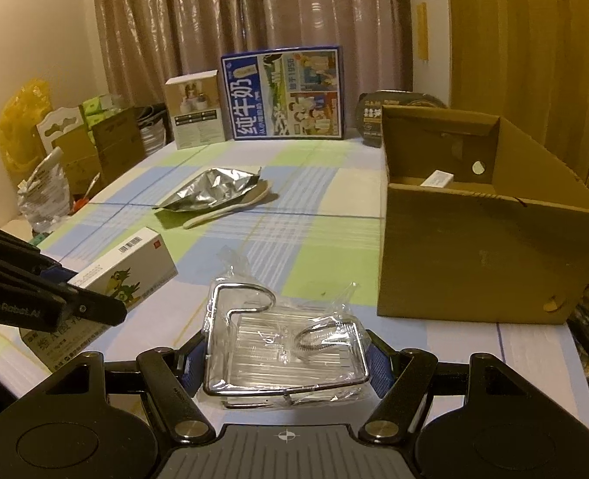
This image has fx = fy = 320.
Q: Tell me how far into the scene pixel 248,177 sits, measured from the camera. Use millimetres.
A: about 493 mm
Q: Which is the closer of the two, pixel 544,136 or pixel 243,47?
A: pixel 544,136
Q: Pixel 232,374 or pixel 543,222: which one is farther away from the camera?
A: pixel 543,222
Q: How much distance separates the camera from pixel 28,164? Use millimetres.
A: about 1183 mm
